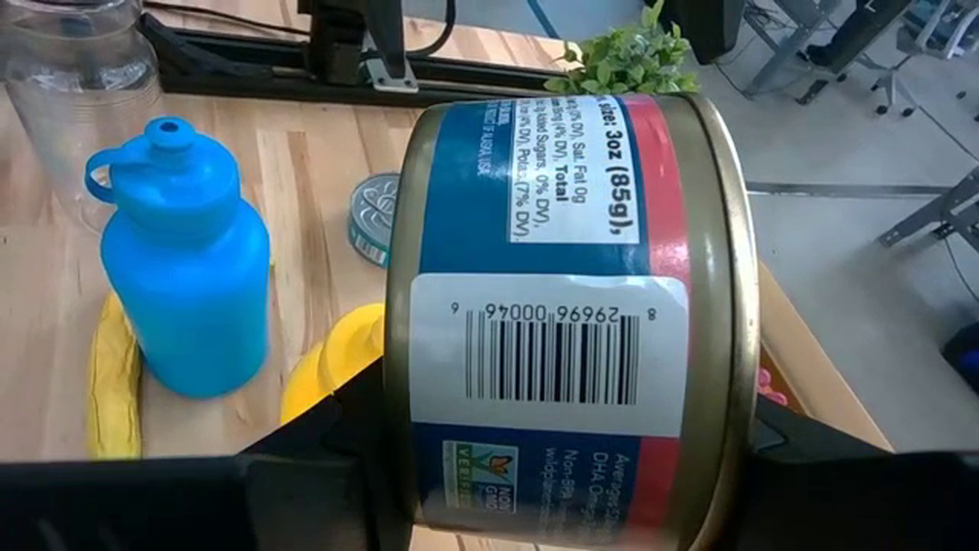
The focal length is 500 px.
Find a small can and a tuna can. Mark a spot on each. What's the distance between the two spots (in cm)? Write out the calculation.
Small can: pixel (375, 192), depth ≈ 43.0 cm
Tuna can: pixel (572, 328), depth ≈ 5.8 cm
Gap across the image ≈ 13.0 cm
Depth gap = 43.0 - 5.8 = 37.2 cm
Total distance = sqrt(gap across the image^2 + depth gap^2) = sqrt(13.0^2 + 37.2^2) = 39.4 cm
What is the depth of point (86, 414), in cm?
29.5
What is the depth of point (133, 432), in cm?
27.8
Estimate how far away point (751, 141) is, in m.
2.726
